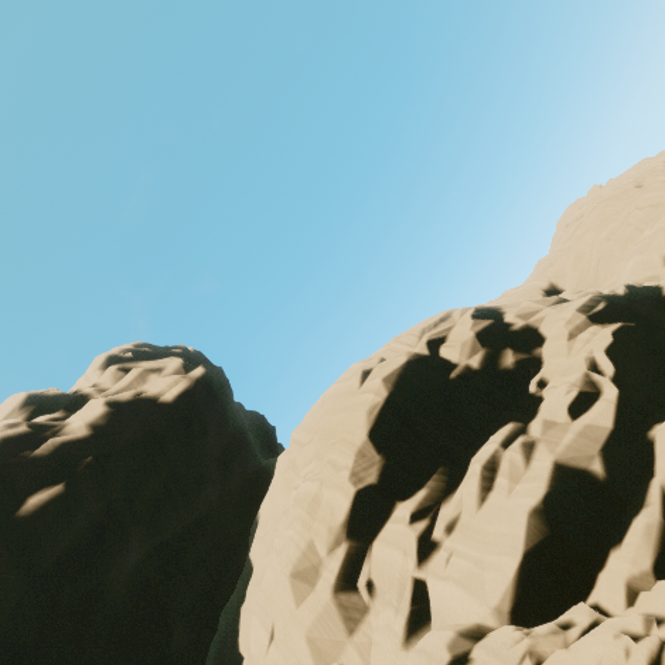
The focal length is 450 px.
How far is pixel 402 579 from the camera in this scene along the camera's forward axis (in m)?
11.5

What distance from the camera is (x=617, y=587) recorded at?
366 inches

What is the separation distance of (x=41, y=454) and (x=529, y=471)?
82.6 feet

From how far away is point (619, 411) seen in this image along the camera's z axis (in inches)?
549

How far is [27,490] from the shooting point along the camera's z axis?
23.1 meters

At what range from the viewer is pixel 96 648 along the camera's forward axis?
2005 centimetres

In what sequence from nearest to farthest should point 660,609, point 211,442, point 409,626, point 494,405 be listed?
point 660,609 → point 409,626 → point 494,405 → point 211,442

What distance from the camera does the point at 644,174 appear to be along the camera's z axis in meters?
34.7

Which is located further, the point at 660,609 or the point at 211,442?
the point at 211,442

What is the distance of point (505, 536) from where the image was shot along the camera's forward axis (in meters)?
10.6

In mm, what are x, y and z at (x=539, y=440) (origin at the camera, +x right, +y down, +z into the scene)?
(6062, 3181, 13495)

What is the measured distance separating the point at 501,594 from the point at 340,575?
4303 millimetres

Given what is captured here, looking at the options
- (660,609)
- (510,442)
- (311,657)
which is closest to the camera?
(660,609)

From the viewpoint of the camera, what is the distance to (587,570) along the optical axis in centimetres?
1022

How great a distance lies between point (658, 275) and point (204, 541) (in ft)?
89.6

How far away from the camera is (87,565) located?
21.2m

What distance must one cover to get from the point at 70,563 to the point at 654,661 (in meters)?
22.8

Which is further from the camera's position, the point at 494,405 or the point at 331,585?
the point at 494,405

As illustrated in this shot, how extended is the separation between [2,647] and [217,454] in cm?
1420

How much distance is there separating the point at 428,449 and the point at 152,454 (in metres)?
18.9

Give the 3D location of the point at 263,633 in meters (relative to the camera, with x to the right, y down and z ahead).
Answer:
(-2.00, 8.69, 13.22)

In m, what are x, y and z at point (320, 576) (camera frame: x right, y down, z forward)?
(-0.35, 6.75, 12.66)

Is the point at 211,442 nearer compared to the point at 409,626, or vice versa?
the point at 409,626
